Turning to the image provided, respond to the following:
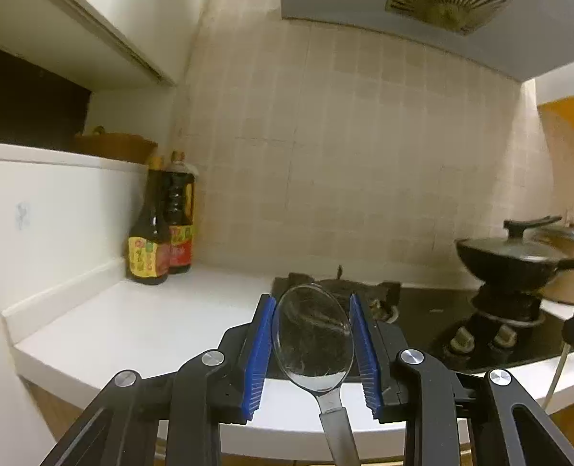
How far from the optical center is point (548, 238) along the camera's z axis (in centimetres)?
65.1

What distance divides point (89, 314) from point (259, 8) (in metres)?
0.92

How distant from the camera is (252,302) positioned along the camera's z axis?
569mm

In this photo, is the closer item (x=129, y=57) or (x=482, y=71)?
(x=129, y=57)

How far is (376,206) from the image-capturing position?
2.619 ft

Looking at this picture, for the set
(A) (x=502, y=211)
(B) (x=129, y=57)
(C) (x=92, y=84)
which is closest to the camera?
(B) (x=129, y=57)

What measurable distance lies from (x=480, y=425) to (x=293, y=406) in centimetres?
26.3

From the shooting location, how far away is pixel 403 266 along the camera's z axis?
0.82m

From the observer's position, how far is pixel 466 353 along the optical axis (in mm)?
374

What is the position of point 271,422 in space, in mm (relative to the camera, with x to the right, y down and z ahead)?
(-19, 186, 249)

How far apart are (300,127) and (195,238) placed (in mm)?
427

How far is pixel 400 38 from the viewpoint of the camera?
727 millimetres

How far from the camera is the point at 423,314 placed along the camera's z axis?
21.55 inches

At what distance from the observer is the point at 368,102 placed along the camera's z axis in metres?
0.76

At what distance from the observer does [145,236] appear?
0.56 m

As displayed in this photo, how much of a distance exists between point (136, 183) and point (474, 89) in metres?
1.03

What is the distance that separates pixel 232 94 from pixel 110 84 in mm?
393

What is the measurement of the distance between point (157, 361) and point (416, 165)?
79.2 cm

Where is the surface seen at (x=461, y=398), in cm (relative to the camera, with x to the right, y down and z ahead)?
(4.5, 4.4, 5.9)

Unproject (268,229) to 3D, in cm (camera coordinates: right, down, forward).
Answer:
(-5.1, -0.9, 81.1)

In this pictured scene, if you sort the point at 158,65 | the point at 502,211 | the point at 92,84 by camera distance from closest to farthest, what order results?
1. the point at 158,65
2. the point at 92,84
3. the point at 502,211

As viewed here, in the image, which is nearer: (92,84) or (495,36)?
(495,36)
